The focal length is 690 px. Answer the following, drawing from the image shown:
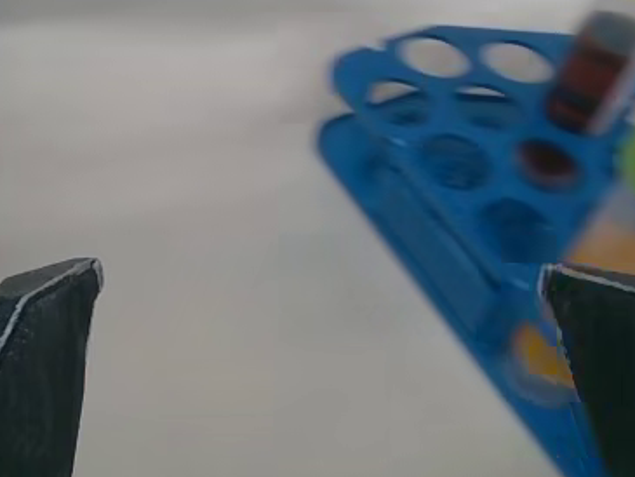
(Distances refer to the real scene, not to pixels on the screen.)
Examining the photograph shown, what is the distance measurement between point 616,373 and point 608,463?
12 millimetres

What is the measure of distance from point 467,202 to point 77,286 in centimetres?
17.9

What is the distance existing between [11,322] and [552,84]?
0.804 ft

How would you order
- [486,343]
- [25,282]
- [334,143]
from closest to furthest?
[25,282] → [486,343] → [334,143]

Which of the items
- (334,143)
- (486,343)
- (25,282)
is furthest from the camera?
(334,143)

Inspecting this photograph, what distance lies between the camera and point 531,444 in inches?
9.63

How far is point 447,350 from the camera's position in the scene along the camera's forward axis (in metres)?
0.260

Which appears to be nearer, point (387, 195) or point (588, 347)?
point (588, 347)

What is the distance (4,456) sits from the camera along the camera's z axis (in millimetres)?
64

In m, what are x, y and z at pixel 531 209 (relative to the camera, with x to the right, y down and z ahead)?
(0.075, -0.010, 0.246)

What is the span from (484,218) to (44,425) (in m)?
0.199

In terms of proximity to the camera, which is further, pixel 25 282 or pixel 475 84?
pixel 475 84

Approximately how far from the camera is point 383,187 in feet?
0.885

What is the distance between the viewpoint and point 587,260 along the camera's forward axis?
0.203 meters

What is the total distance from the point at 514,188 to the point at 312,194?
0.083 m

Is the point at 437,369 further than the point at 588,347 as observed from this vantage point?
Yes

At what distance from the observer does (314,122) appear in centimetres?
31.5

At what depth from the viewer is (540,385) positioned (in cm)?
24.1

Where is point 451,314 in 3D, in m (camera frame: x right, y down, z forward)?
(0.050, 0.028, 0.261)

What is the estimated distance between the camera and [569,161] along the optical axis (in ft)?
0.875

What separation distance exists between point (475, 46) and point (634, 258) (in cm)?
14.0

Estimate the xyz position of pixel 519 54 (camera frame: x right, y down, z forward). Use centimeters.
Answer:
(10.1, -9.3, 34.8)

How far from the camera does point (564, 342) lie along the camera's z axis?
0.101 meters
